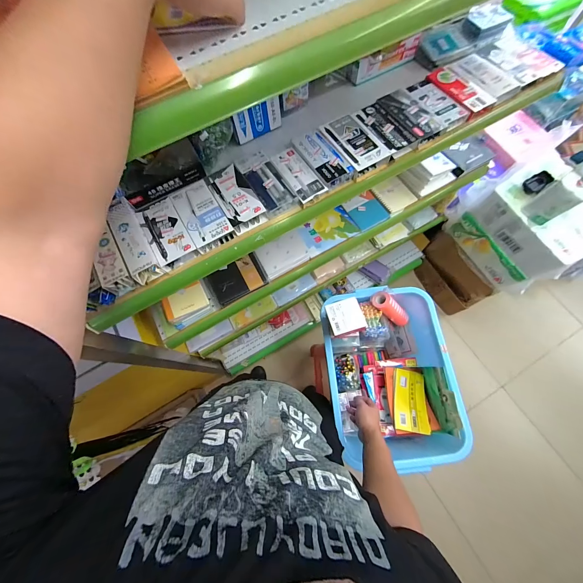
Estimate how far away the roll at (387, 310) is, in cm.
84.0
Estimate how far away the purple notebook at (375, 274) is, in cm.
139.9
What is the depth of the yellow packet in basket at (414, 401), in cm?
80.4
